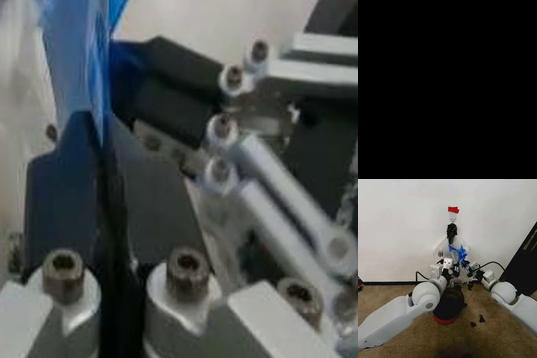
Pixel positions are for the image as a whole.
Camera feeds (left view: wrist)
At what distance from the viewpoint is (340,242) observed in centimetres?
16.3

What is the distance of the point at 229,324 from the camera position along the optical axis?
0.267 ft

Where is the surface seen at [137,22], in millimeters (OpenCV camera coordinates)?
(-34, -97, 422)

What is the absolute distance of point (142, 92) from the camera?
0.191m

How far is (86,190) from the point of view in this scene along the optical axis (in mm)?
109

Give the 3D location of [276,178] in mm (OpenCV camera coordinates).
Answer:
(29, 0, 172)

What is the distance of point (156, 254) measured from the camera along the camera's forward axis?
0.097 meters

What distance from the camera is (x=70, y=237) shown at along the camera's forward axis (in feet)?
0.319

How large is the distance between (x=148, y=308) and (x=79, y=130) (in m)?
0.050

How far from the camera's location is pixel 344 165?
0.180 meters

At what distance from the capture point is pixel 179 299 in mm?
90

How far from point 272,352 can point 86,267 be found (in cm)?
3.4

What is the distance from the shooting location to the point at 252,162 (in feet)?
0.577

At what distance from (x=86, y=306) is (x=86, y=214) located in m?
0.019

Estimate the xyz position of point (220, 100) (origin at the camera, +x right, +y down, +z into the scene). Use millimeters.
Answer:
(14, -21, 191)
